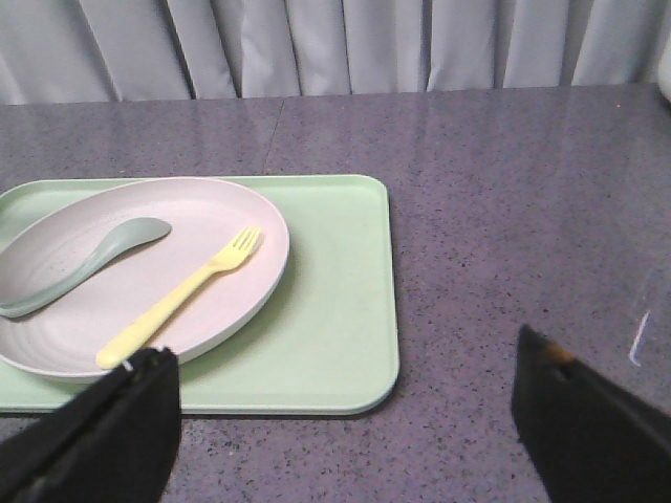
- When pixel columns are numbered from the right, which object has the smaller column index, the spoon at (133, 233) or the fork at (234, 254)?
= the fork
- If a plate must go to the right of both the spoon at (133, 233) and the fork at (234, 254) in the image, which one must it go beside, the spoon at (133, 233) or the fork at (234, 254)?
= the fork
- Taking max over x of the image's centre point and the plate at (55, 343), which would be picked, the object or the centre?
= the centre
